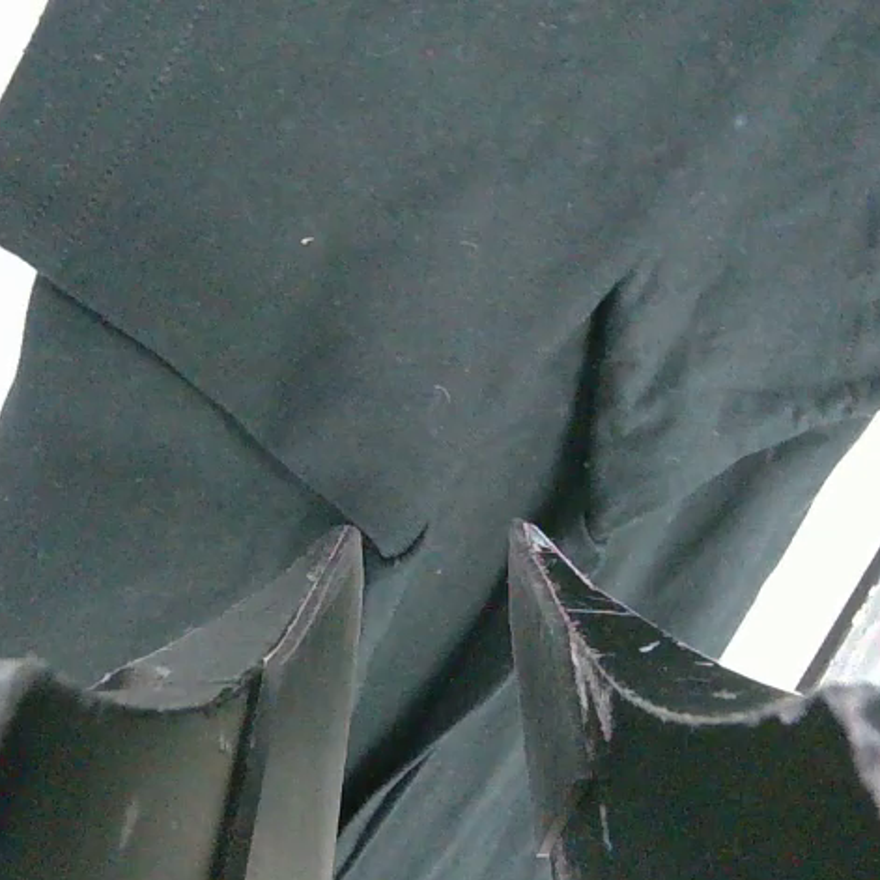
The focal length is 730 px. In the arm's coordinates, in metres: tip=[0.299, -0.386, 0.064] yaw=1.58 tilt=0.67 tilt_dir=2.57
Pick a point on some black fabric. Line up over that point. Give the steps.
Black fabric: pixel (425, 275)
Spot straight below the gripper: (382, 491)
Gap right in the picture ≈ 0.012 m
Gap up in the picture ≈ 0.051 m
Picture right, in the arm's axes = (cos(yaw), sin(yaw)) = (cos(1.58), sin(1.58)) = (-0.009, 1.000)
Picture up, in the arm's axes = (-sin(yaw), cos(yaw)) = (-1.000, -0.009)
Move = gap right × picture right + gap up × picture up = 0.012 × (-0.009, 1.000) + 0.051 × (-1.000, -0.009) = (-0.051, 0.012) m
Goal = tip + move = (0.299, -0.386) + (-0.051, 0.012) = (0.248, -0.374) m
Distance to move = √((-0.051)² + 0.012²) = 0.052 m
Lined up before moving (within 0.02 m)? 0.052 ≥ 0.02, so no
